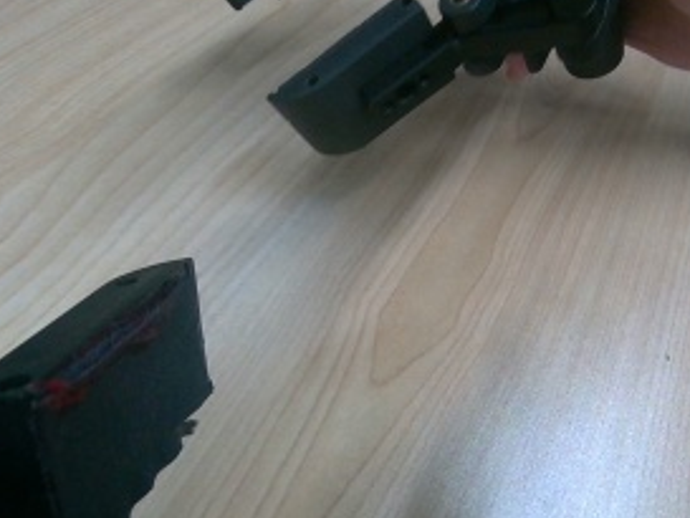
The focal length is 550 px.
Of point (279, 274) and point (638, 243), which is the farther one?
point (638, 243)

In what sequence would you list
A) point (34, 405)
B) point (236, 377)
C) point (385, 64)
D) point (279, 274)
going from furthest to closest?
1. point (279, 274)
2. point (236, 377)
3. point (385, 64)
4. point (34, 405)

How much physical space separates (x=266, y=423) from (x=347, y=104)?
3.38 inches

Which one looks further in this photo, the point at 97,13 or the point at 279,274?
the point at 97,13

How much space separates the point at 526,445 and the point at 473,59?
0.11 metres

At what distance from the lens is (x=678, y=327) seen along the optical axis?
17.9 cm

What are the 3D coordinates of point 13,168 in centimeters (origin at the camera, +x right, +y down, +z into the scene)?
(-10.8, -3.0, 19.5)

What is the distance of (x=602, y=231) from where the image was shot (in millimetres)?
202

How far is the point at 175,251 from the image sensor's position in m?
0.18

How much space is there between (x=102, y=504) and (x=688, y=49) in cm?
20.6

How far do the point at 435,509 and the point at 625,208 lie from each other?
143 mm

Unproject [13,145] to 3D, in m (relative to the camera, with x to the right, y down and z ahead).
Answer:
(-0.111, -0.038, 0.201)

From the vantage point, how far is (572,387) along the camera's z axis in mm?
163

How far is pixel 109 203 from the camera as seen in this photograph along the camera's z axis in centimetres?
19.0

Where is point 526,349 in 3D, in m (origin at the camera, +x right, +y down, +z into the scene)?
(0.058, 0.029, 0.170)

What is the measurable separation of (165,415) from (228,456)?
0.07m

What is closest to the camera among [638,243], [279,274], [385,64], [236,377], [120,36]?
[385,64]

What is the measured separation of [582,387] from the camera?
0.16 metres

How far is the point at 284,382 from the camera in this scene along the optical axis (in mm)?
158

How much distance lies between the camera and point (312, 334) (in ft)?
0.55

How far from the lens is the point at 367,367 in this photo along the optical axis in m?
0.16

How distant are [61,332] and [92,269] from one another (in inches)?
4.49
